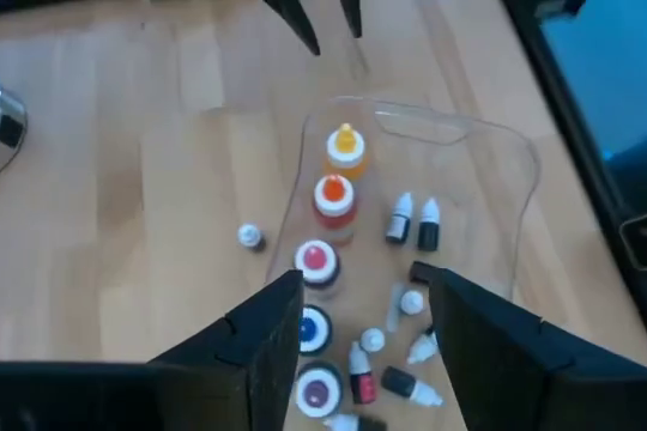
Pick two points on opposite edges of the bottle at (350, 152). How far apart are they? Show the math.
Physical size ~ 2.8 cm
Endpoints: (327, 152), (364, 152)
Apparent size = 364 - 327 = 37 px
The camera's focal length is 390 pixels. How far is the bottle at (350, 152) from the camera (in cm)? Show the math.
Distance = focal length * physical size / apparent size = 390 * 2.8 / 37 = 29.5 cm
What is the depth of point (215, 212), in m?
0.383
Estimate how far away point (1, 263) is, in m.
0.375
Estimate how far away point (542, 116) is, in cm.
40.2
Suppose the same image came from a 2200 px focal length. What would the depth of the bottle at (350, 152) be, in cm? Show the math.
Distance = focal length * physical size / apparent size = 2200 * 2.8 / 37 = 166.5 cm
